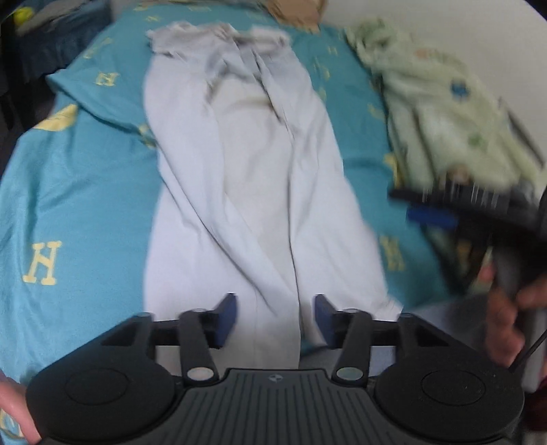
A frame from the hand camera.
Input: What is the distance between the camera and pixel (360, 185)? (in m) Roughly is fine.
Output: That's 0.36 m.
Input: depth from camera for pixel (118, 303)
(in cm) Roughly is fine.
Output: Close to 19 cm.
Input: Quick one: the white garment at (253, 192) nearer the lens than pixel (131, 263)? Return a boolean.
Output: false
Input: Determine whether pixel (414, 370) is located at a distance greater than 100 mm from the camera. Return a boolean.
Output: false
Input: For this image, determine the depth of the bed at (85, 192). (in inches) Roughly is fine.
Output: It's about 8 in away.
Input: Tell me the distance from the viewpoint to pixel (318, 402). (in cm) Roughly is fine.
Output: 5 cm from the camera.
